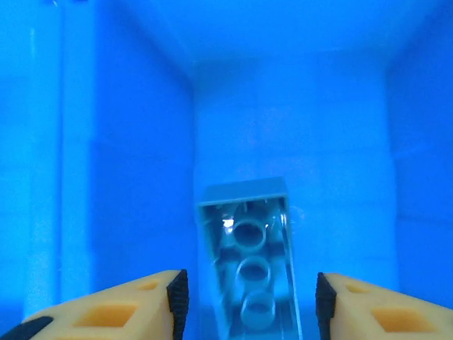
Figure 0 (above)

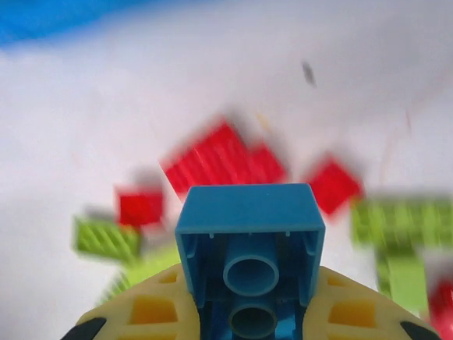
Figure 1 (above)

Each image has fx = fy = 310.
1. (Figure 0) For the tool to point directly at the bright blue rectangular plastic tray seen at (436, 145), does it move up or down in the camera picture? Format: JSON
{"answer": "up"}
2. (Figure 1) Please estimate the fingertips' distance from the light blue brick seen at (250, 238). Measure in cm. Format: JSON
{"answer_cm": 2.9}
